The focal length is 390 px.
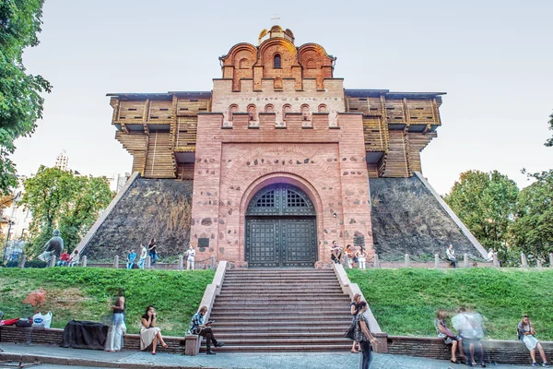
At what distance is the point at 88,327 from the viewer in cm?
1038

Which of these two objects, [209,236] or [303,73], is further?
[303,73]

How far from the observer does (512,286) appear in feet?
48.3

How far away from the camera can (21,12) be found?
12.4 meters

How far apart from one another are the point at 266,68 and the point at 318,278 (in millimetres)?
16056

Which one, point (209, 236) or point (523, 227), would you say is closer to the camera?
point (209, 236)

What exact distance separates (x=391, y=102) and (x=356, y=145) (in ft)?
35.1

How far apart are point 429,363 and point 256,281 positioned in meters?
7.43

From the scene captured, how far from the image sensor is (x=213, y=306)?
12953 mm

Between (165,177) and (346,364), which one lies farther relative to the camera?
(165,177)

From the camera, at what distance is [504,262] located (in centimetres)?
3319

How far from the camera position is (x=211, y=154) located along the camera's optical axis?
2111 centimetres

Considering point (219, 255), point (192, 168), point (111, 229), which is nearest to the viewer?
point (219, 255)

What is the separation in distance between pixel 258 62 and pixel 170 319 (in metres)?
19.0

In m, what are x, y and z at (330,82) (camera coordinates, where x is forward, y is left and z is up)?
(25.33, -3.49, 6.60)

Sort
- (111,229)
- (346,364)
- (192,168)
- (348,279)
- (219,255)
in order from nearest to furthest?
(346,364) → (348,279) → (219,255) → (111,229) → (192,168)

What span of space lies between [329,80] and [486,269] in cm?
1457

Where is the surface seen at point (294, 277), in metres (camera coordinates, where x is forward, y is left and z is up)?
(15.88, -0.73, -3.76)

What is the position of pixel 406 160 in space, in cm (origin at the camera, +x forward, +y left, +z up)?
(2906, -969, 181)

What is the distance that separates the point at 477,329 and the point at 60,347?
10679mm

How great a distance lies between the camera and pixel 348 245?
19266mm

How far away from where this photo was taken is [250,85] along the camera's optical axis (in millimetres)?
25531

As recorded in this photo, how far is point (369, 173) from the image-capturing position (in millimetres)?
28531
